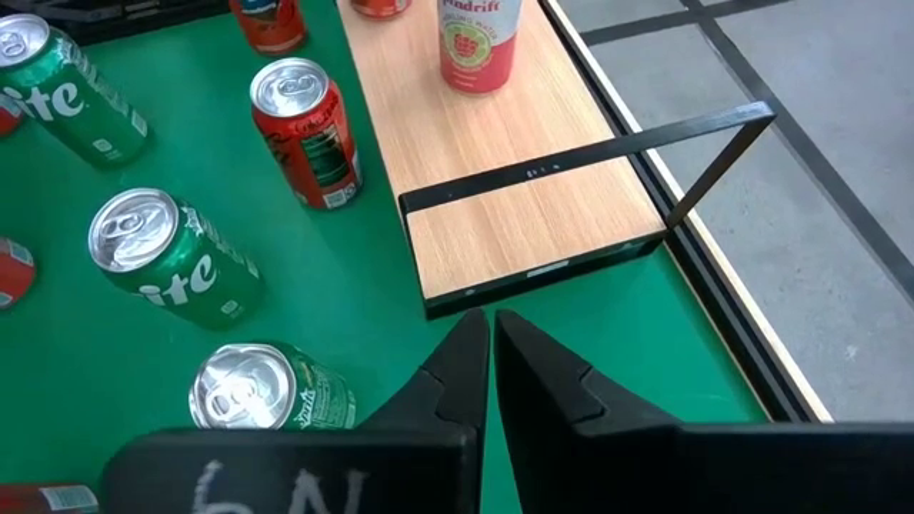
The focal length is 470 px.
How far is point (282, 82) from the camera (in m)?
0.32
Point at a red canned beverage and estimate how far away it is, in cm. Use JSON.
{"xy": [300, 112], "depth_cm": 31.5}
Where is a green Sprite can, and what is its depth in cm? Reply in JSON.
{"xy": [160, 250], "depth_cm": 27.1}
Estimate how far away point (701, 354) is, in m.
0.36
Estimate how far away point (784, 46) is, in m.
1.63
